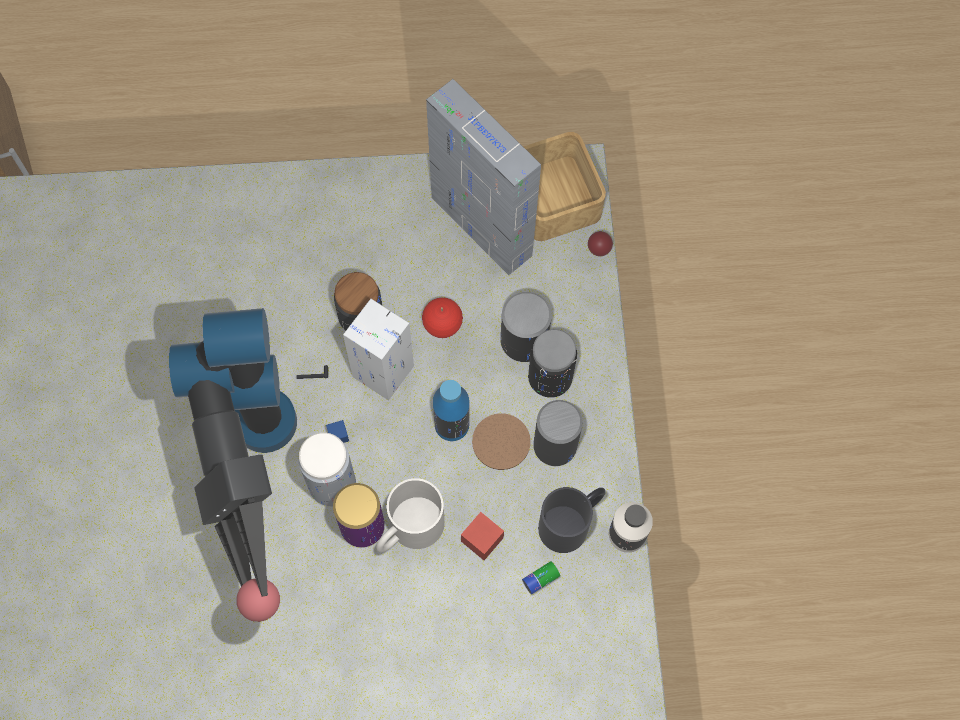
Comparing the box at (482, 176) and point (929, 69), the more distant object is point (929, 69).
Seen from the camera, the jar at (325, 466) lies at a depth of 2.0 m.
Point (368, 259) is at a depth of 2.2 m.
